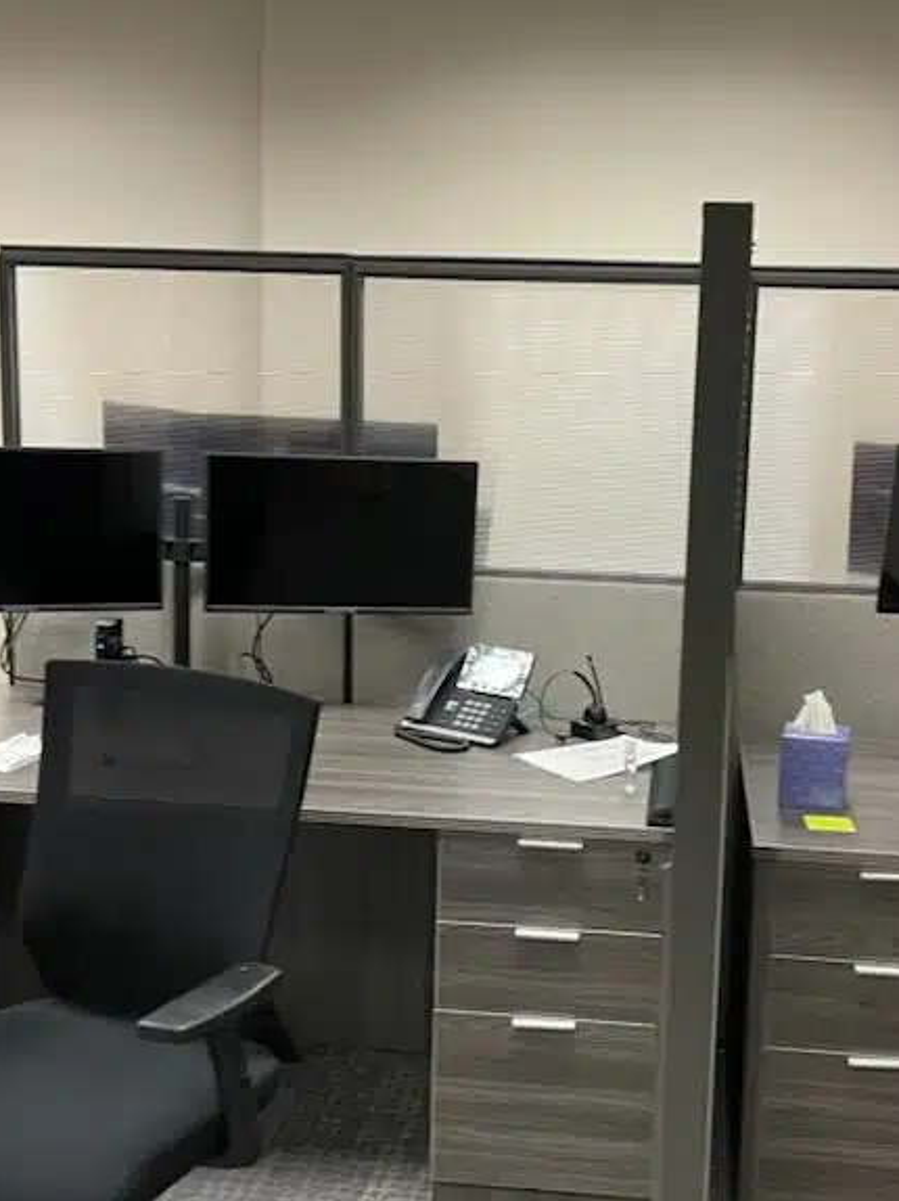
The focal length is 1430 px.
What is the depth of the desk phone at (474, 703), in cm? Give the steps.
Edge pixels: (395, 728), (527, 728)
Actual size across the line of sight ≈ 26.0 cm
Size in the image = 527 - 395 = 132 px
Depth = focal length · actual size / size in the image = 1430 · 26.0 / 132 = 281.7 cm
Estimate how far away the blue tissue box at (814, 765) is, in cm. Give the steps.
Edge pixels: (814, 733), (814, 813)
Actual size across the line of sight ≈ 13.5 cm
Size in the image = 813 - 733 = 80 px
Depth = focal length · actual size / size in the image = 1430 · 13.5 / 80 = 241.3 cm
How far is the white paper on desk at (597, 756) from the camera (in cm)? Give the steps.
Edge pixels: (530, 766), (676, 744)
Actual size across the line of sight ≈ 27.5 cm
Size in the image = √((676 - 530)² + (766 - 744)²) = 148 px
Depth = focal length · actual size / size in the image = 1430 · 27.5 / 148 = 265.7 cm
